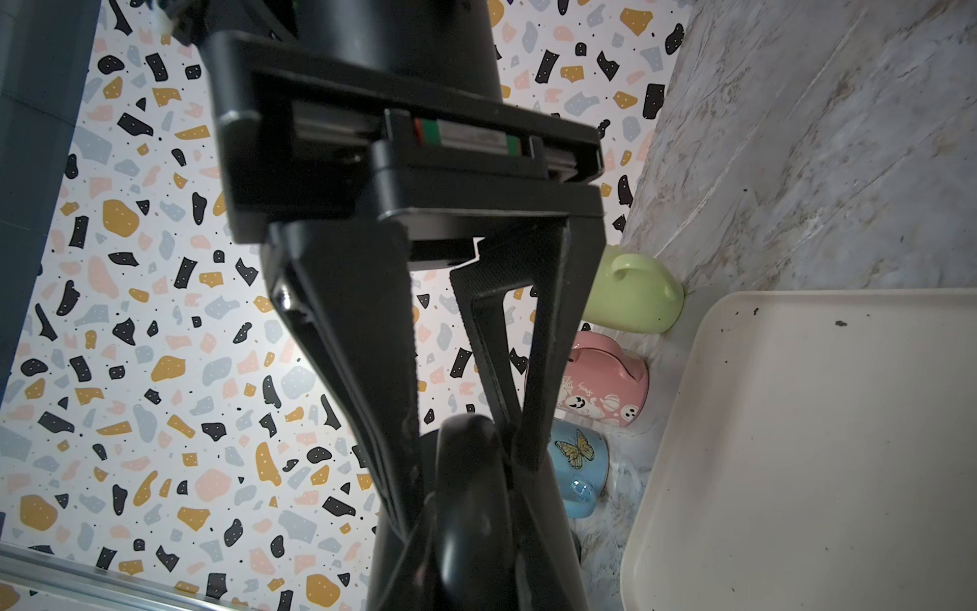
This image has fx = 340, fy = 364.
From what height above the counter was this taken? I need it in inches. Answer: 8.4
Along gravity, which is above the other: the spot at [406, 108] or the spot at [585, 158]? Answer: spot at [406, 108]
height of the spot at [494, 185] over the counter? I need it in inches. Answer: 8.5
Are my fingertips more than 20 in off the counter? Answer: No
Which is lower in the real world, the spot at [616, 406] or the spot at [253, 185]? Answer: spot at [616, 406]
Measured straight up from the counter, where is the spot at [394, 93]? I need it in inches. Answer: 9.4
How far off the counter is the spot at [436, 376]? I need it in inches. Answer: 9.1
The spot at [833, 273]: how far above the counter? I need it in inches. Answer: 0.0
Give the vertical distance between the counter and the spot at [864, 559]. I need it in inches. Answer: 0.0
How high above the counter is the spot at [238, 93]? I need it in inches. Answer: 10.1
